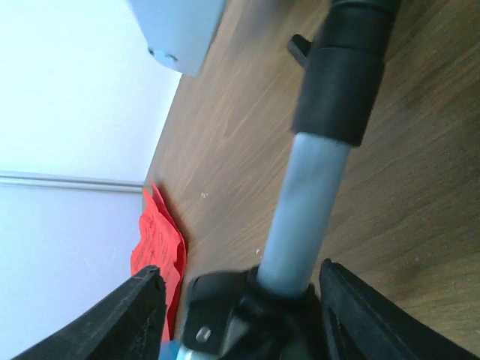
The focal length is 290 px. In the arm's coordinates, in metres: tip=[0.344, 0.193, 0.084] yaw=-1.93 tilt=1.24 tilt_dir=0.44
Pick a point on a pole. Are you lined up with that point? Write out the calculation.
Pole: at (307, 203)
Going straight down, the gripper lands at: (290, 279)
Gap right in the picture ≈ 0.009 m
Gap up in the picture ≈ 0.026 m
Picture right, in the arm's axes = (cos(yaw), sin(yaw)) = (cos(-1.93), sin(-1.93)) = (-0.352, -0.936)
Picture up, in the arm's axes = (-sin(yaw), cos(yaw)) = (0.936, -0.352)
Move = gap right * picture right + gap up * picture up = 0.009 * (-0.352, -0.936) + 0.026 * (0.936, -0.352) = (0.021, -0.018) m
Goal = tip + move = (0.344, 0.193) + (0.021, -0.018) = (0.365, 0.175) m
Length of the move = sqrt(0.021^2 + (-0.018)^2) = 0.028 m
Lined up (within 0.02 m)? 0.028 >= 0.02, so no
